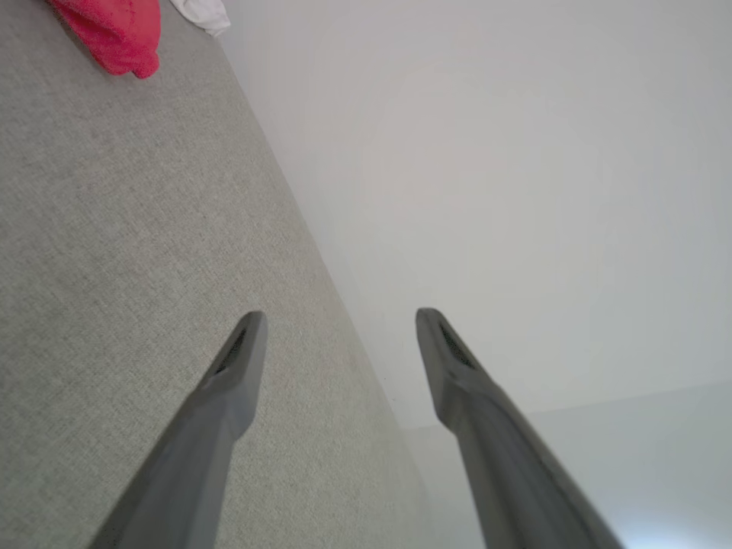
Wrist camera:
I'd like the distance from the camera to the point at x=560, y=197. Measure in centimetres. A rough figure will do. 59
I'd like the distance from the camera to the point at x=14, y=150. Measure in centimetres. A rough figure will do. 14
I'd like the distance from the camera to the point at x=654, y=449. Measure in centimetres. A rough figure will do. 85
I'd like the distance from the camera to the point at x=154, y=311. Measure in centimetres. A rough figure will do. 18
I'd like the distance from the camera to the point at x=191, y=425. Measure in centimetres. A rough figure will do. 7
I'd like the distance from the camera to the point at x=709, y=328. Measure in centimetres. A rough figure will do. 70
